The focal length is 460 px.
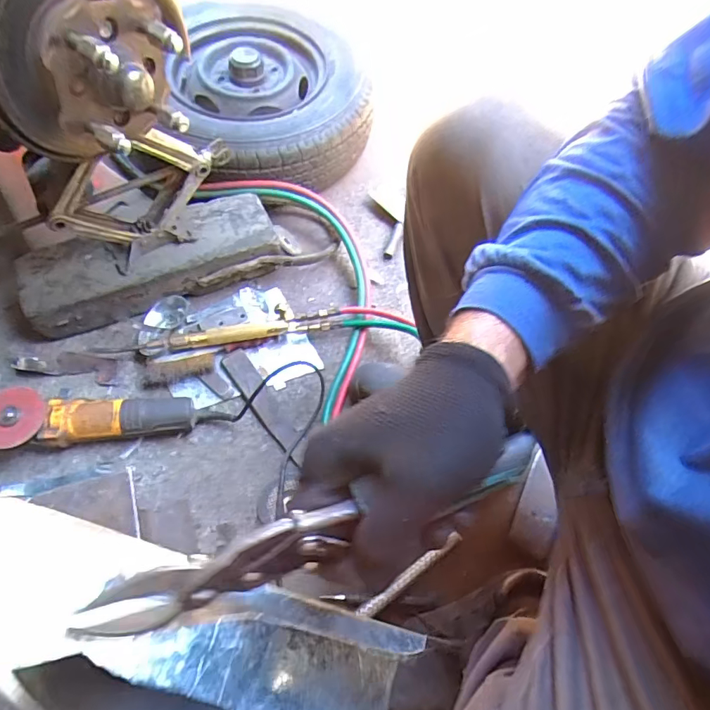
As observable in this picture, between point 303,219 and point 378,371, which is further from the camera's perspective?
point 303,219

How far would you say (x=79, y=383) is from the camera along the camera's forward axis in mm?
767

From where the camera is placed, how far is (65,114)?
0.452 meters

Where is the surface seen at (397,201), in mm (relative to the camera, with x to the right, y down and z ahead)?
(95, -339, 1021)

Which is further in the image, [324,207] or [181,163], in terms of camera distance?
[324,207]

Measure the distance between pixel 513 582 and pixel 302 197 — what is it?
72.6 centimetres

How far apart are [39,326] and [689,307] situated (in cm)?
84.8

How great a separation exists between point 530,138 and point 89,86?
403 mm

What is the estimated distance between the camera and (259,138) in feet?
2.784

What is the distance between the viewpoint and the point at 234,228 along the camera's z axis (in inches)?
31.86

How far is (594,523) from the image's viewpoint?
35.0 centimetres

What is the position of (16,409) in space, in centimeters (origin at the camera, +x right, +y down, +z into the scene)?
(-47.5, 7.7, 64.7)

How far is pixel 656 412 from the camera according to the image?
313 millimetres

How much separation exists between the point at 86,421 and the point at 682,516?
714mm

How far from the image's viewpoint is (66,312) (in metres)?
0.736

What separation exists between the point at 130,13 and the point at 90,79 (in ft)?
0.242

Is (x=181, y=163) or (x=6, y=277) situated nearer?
(x=181, y=163)

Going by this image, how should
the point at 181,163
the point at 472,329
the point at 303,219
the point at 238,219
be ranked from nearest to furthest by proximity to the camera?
the point at 472,329 → the point at 181,163 → the point at 238,219 → the point at 303,219

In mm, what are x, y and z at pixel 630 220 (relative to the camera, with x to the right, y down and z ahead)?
(167, -82, 281)

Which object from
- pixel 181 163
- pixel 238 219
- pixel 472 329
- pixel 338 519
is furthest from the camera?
pixel 238 219

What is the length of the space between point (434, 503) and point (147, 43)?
0.504 m

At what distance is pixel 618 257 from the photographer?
0.288 meters

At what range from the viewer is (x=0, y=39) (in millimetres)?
401
